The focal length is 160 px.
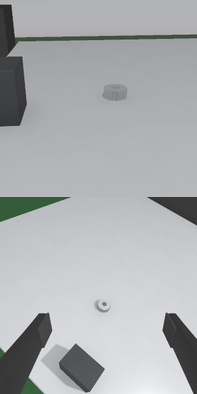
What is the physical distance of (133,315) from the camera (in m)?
0.441

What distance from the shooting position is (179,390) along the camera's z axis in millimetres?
360

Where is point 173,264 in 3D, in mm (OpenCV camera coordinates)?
(296, -121, 585)

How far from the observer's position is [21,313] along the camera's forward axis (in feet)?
1.296

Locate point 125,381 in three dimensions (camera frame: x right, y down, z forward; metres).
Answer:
(0.062, 0.188, 0.354)

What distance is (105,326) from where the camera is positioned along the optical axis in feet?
1.347

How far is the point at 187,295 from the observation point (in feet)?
1.684

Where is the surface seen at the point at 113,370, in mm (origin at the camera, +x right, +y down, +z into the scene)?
(36, 167, 362)

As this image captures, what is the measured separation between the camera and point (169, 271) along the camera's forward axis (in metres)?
0.562

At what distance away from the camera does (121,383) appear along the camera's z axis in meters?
0.351

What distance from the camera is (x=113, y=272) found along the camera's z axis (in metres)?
0.513

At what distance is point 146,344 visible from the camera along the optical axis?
1.322 feet

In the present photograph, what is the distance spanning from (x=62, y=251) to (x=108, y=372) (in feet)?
1.260
